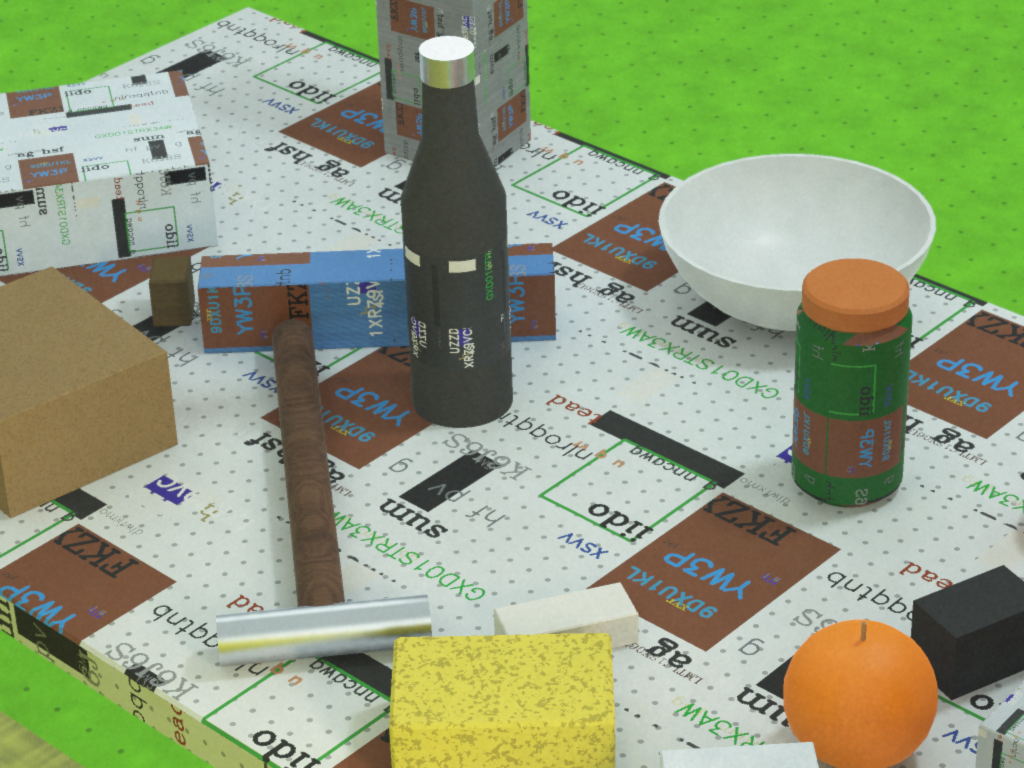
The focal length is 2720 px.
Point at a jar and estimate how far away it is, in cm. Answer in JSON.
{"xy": [851, 382], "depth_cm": 146.0}
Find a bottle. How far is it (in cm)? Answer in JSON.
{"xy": [455, 252], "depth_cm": 152.5}
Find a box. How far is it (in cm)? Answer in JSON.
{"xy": [574, 615], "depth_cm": 140.6}
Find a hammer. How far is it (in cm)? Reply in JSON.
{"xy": [313, 542], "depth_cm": 145.7}
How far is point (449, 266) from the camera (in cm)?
153.0
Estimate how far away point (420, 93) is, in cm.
183.1
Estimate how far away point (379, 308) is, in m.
1.65
